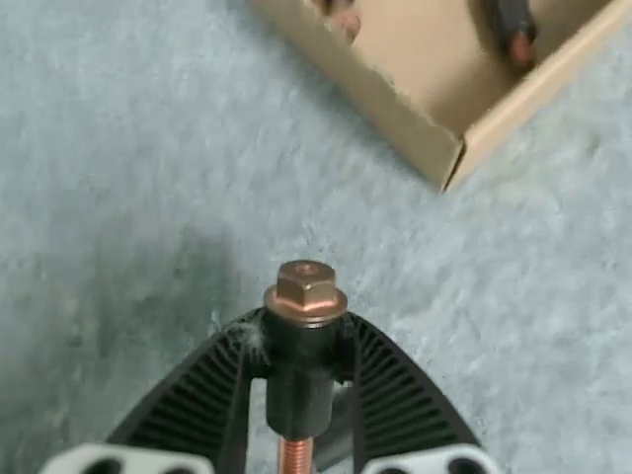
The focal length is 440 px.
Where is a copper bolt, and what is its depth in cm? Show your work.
Position in the image: (306, 296)
Endpoints: (277, 277), (345, 311)
Size in the image = sqrt((345 - 277)^2 + (311 - 277)^2) = 76 px
Actual size: about 1.9 cm
Distance = focal length * actual size / size in the image = 440 * 1.9 / 76 = 11.0 cm
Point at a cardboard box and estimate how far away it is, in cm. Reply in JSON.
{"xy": [425, 71], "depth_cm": 22.4}
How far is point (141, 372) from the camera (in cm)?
20.2
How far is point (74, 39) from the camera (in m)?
0.25
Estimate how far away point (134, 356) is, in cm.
20.4
